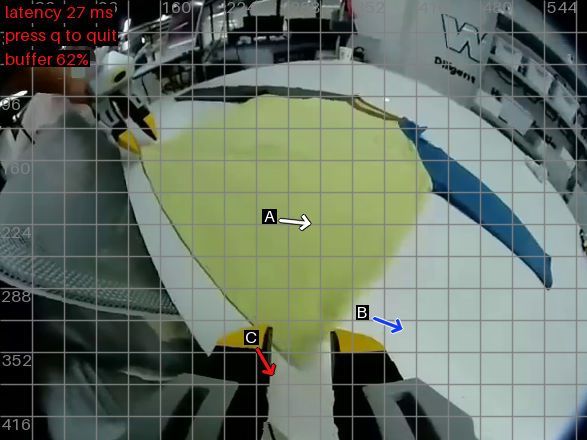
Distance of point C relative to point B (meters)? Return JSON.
{"estimate_m": 0.101}

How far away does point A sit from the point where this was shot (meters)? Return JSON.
{"estimate_m": 0.191}

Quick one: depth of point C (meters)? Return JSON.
{"estimate_m": 0.114}

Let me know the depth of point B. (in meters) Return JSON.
{"estimate_m": 0.132}

